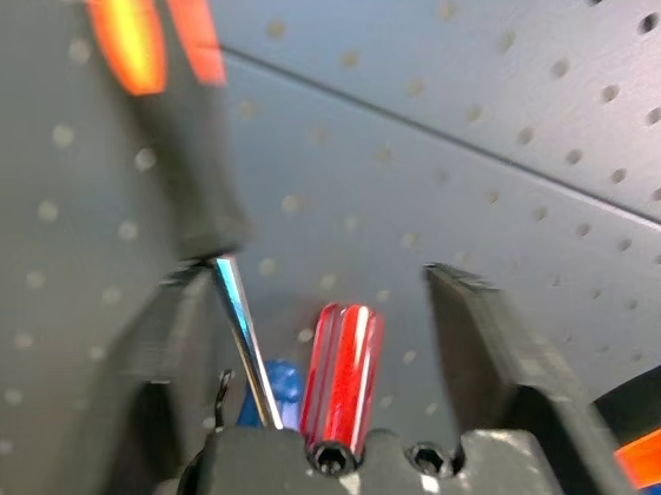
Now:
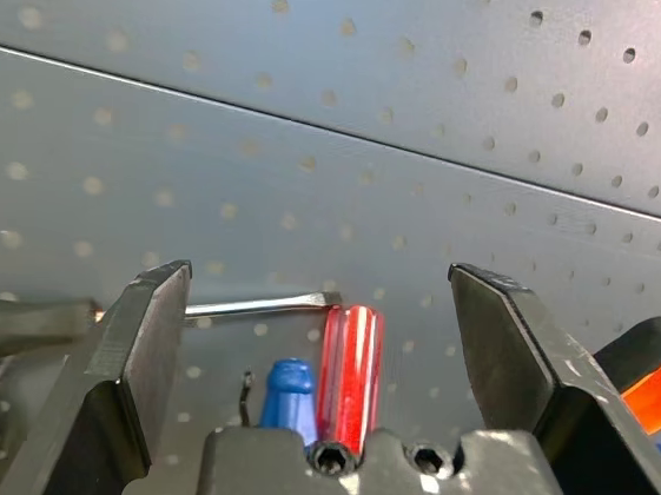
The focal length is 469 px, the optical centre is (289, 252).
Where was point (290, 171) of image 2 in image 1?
[294, 147]
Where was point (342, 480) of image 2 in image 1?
on the gripper
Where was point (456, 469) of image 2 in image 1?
on the gripper
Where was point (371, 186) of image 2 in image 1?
[386, 174]
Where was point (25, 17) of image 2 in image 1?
out of view
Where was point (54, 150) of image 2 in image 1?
[13, 92]
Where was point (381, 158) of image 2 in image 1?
[400, 142]
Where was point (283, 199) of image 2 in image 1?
[283, 179]
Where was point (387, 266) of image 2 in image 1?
[394, 268]
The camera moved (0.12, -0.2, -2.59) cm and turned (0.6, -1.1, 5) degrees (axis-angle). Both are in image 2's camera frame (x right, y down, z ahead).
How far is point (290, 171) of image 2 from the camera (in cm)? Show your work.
Match in image 1: (294, 147)
Lens distortion: small
Corrected for the turn = (294, 147) rotated by (-0.6, 1.1, -5) degrees = (294, 152)
Shift in y = 152 − 171 = -19 px
Pixels from centre = 152 − 252 = -100 px
Depth = (focal length × move down − pixels from centre × move ahead) / shift = (469 × (-0.2) − (-100) × (-2.59)) / (-19) = (-93.8 − 259) / (-19) = -352.8 / (-19) = 18.6 cm
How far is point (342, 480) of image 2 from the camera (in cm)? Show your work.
Match in image 1: it moves with the camera, so can't triangulate
Depth by eye ≈ 6.1 cm
